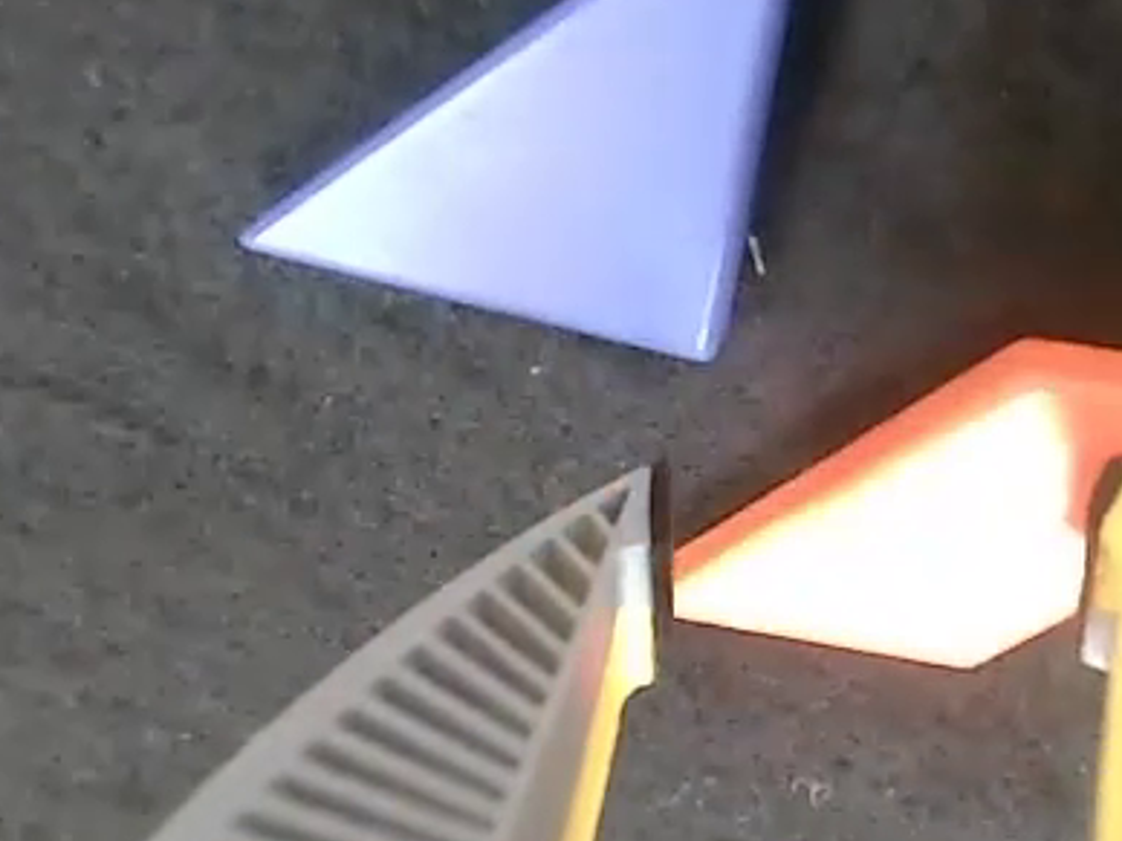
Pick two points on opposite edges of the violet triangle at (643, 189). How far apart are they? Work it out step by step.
Real size ≈ 3.4 cm
Opposite edges: (527, 28), (733, 314)
Size in the image = √((733 − 527)² + (314 − 28)²) = 352 px
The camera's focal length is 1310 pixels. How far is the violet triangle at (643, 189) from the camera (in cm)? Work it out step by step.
Depth = focal length × real size / size in the image = 1310 × 3.4 / 352 = 12.7 cm
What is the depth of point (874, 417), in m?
0.135
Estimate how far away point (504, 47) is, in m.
0.125
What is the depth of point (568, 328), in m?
0.134
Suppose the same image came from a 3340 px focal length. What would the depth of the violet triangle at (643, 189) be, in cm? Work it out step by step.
Depth = focal length × real size / size in the image = 3340 × 3.4 / 352 = 32.3 cm
